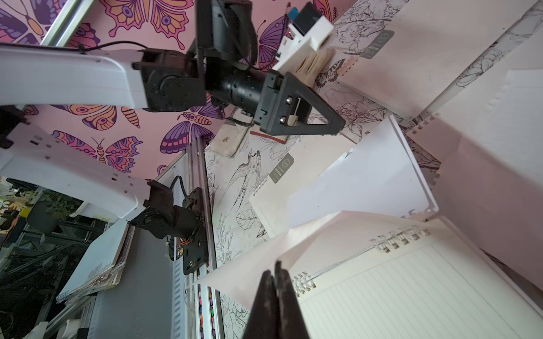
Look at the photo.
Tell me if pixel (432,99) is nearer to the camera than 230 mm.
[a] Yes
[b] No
[b]
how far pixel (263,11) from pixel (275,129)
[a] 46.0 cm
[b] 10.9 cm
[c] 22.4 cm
[a]
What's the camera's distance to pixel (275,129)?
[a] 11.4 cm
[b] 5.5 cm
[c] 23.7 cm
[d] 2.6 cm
[c]
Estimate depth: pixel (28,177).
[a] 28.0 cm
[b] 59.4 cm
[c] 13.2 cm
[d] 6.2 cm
[a]
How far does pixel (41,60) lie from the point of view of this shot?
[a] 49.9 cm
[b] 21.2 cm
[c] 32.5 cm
[b]
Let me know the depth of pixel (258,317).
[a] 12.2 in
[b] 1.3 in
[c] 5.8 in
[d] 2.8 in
[d]
